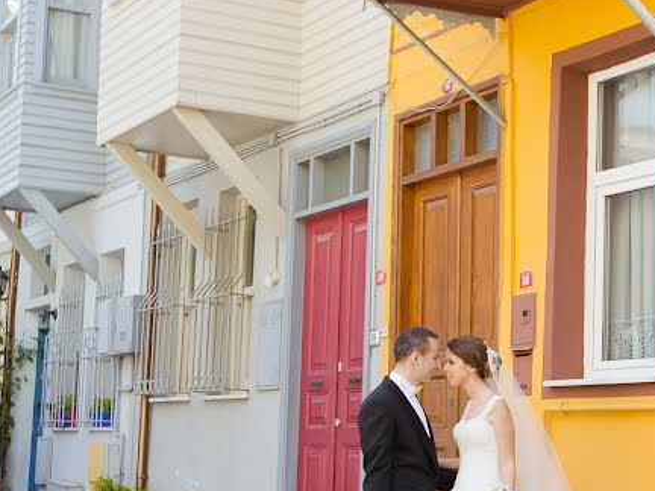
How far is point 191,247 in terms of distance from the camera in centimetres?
1439

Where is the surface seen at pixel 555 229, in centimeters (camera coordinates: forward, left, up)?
(869, -137, 9)

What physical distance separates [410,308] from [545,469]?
3653mm

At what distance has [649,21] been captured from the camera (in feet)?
25.0

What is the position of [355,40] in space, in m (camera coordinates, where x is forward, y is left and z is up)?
(11.68, -0.23, 1.64)

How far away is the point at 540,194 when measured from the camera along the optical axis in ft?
29.3

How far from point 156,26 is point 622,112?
552cm

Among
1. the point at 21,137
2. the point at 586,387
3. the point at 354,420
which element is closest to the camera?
the point at 586,387

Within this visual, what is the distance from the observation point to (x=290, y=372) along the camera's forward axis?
1212cm

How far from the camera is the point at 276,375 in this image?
12.2 m

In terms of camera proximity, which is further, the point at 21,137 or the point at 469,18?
the point at 21,137

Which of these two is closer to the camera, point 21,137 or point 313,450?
point 313,450

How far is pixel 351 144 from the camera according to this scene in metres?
11.6

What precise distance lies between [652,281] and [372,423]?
7.02 feet

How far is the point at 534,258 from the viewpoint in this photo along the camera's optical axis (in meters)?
8.91

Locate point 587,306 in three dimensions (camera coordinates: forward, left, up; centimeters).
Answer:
(867, -157, -37)

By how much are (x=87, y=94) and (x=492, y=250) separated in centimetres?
838

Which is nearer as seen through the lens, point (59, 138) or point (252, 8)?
point (252, 8)

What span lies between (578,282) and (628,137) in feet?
3.00

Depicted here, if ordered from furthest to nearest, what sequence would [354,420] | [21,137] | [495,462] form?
1. [21,137]
2. [354,420]
3. [495,462]

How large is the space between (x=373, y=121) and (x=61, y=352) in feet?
24.4

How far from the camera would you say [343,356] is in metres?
11.6

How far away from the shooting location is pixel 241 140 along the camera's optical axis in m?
13.4
